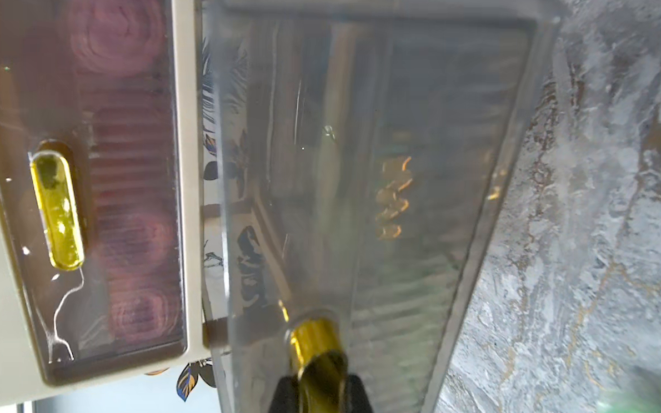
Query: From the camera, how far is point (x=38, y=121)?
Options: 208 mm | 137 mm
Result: 137 mm
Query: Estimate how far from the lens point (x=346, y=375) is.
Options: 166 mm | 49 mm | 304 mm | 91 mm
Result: 91 mm
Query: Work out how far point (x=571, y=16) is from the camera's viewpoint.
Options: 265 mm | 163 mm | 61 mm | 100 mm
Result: 163 mm
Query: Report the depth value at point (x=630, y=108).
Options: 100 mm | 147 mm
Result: 147 mm
